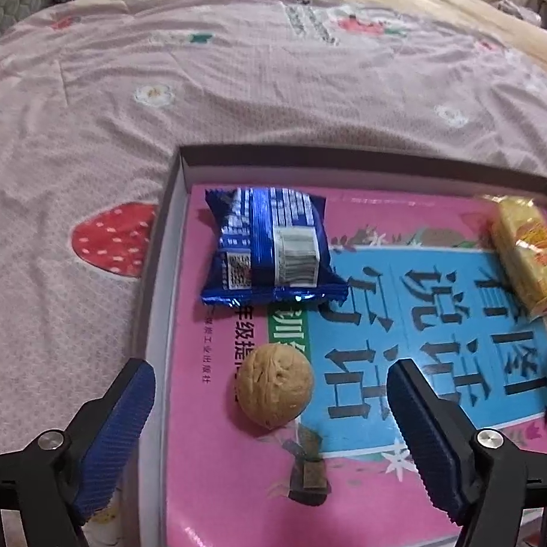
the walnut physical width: 3.6 cm
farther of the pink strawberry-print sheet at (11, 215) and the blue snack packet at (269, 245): the pink strawberry-print sheet
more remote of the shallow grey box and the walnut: the shallow grey box
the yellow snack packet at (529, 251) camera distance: 19.3 cm
